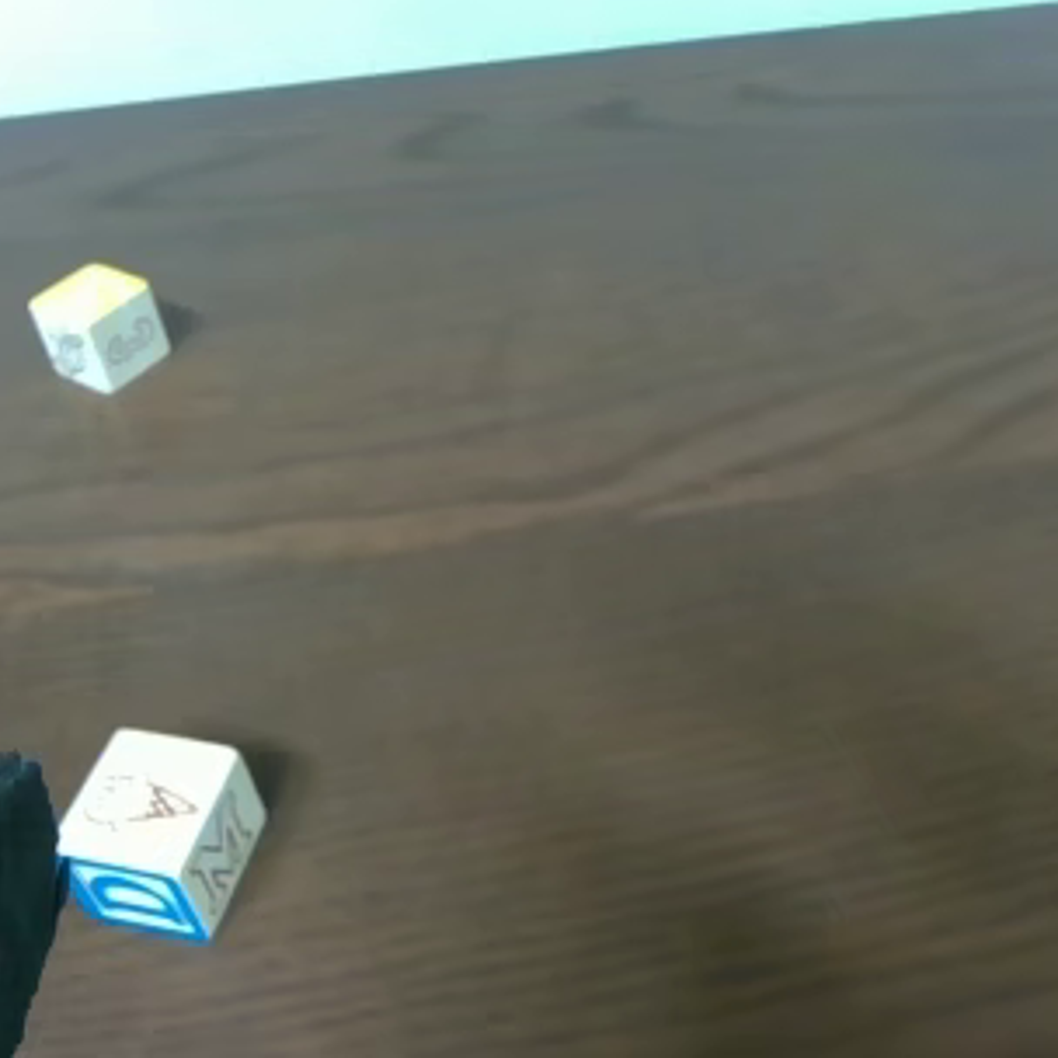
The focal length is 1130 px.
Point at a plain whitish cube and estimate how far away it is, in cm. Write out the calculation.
Position in the image: (99, 325)
Edges: (74, 273), (128, 382)
Size in the image = √((128 - 74)² + (382 - 273)²) = 122 px
Real size ≈ 4.2 cm
Depth = focal length × real size / size in the image = 1130 × 4.2 / 122 = 38.9 cm
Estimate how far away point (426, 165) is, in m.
0.512
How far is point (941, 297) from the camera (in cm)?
41.8
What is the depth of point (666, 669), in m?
0.293
